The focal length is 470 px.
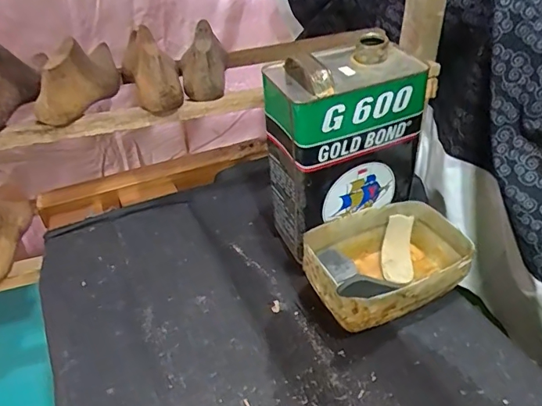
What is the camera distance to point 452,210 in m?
0.82

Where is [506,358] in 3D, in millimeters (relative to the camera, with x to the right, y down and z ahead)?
(243, 161, 484)

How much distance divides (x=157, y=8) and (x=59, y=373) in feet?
2.82

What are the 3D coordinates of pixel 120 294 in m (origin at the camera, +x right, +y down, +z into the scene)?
(-0.191, 0.116, 0.592)

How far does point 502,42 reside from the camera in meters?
0.61

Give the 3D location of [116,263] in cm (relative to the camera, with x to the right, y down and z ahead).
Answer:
(-20.8, 8.2, 63.3)

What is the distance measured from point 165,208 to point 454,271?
1.393 feet

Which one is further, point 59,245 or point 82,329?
point 59,245

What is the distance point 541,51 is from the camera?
59.8cm

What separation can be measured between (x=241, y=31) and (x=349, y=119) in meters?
0.80

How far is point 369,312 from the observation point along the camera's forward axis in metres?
0.49

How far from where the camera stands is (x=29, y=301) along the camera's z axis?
920 mm

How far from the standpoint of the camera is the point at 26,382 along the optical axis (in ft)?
2.66

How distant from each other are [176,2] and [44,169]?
0.50 m

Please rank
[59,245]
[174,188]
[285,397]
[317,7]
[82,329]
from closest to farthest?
[285,397], [82,329], [59,245], [174,188], [317,7]

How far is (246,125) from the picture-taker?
4.019ft

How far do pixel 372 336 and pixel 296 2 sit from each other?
0.76 m

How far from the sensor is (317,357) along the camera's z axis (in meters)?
0.54

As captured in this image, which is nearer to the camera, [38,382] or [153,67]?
[153,67]

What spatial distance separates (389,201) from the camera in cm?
60.4

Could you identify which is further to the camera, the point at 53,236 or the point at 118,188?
the point at 118,188

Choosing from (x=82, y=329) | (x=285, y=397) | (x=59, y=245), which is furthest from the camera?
(x=59, y=245)

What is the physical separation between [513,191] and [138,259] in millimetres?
528
